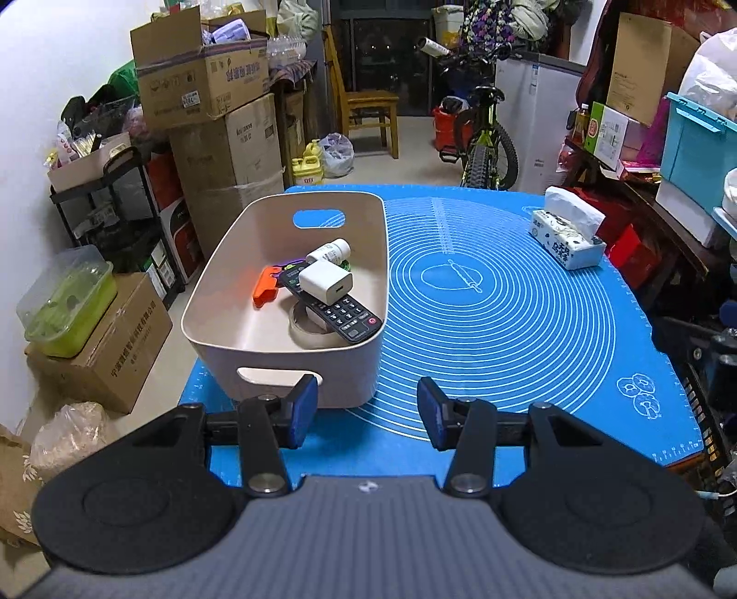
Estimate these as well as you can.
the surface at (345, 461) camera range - 31.7 cm.
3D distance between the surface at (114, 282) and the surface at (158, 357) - 28.8 cm.
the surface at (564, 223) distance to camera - 54.6 cm.
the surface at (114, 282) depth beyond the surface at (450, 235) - 22.1 cm.
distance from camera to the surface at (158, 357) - 96.6 cm.
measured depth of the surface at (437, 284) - 51.3 cm.
